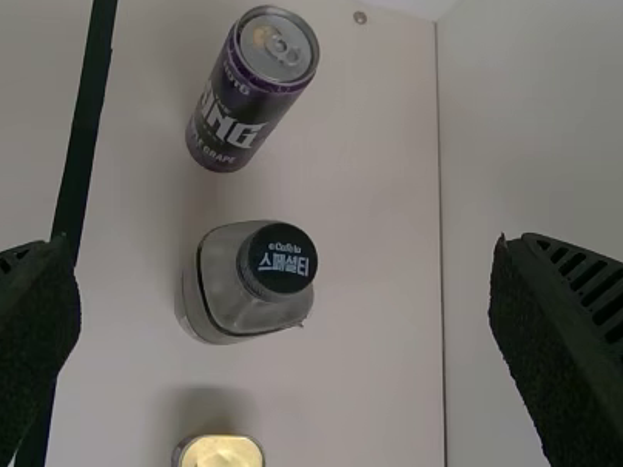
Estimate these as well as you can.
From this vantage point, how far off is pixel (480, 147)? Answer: 51.2 cm
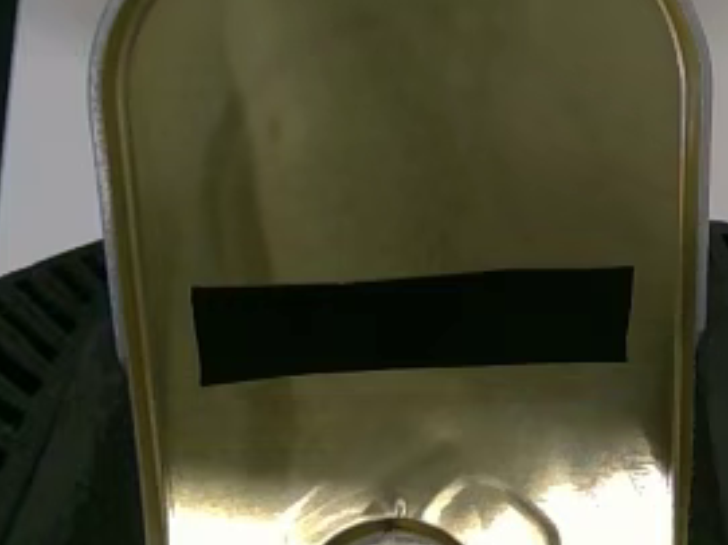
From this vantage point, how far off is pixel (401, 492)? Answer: 10.4 cm
